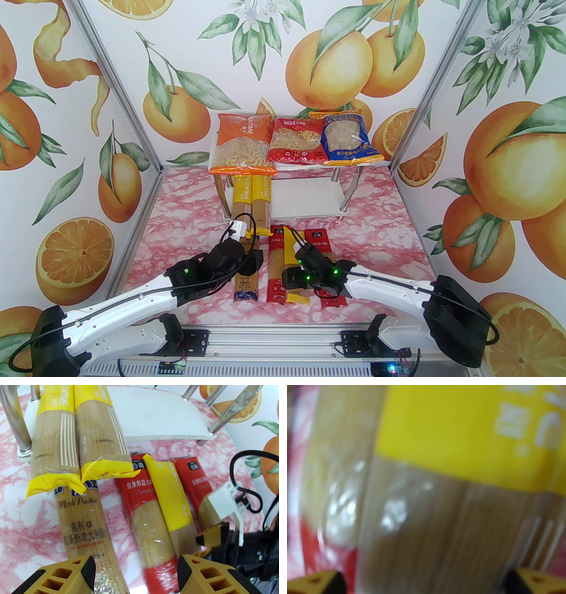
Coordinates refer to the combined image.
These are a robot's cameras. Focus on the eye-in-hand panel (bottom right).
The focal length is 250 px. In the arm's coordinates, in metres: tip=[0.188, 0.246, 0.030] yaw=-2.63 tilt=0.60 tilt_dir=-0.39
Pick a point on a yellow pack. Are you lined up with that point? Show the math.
Yellow pack: pixel (493, 397)
Spot straight below the gripper: (431, 589)
Error right in the image ~ 0.024 m
Error up in the image ~ 0.070 m
Image right, in the arm's axes = (cos(yaw), sin(yaw)) = (cos(-2.63), sin(-2.63)) = (-0.872, -0.490)
Image up, in the arm's axes = (-sin(yaw), cos(yaw)) = (0.490, -0.872)
Move = error right * image right + error up * image up = 0.024 * (-0.872, -0.490) + 0.070 * (0.490, -0.872) = (0.013, -0.073) m
Target = tip + move = (0.188, 0.246) + (0.013, -0.073) = (0.201, 0.173) m
Distance to move = sqrt(0.013**2 + (-0.073)**2) = 0.074 m
Lined up (within 0.02 m)? 0.074 >= 0.02, so no
